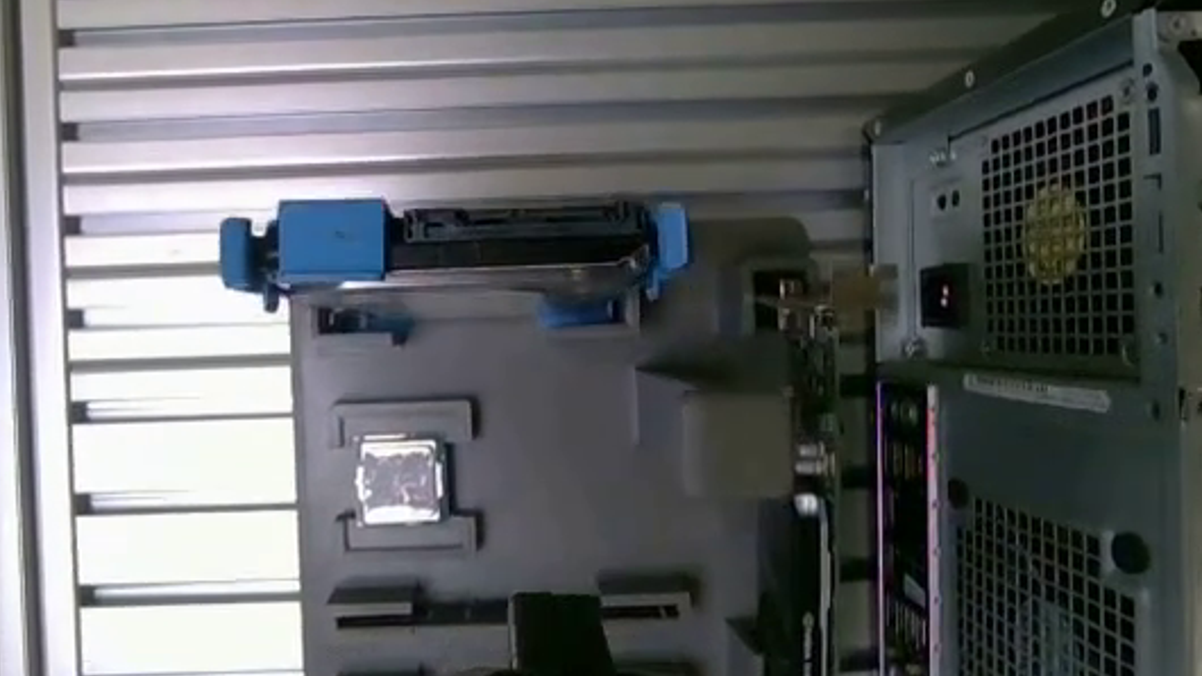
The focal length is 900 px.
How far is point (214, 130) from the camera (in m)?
0.379
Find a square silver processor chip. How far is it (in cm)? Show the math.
Position in the image: (402, 470)
Endpoints: (401, 438), (401, 525)
Span in pixels = 525 − 438 = 87 px
True span ≈ 3.5 cm
Depth = focal length × true span / span in pixels = 900 × 3.5 / 87 = 36.2 cm
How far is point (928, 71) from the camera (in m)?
0.376
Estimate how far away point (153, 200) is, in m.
0.379
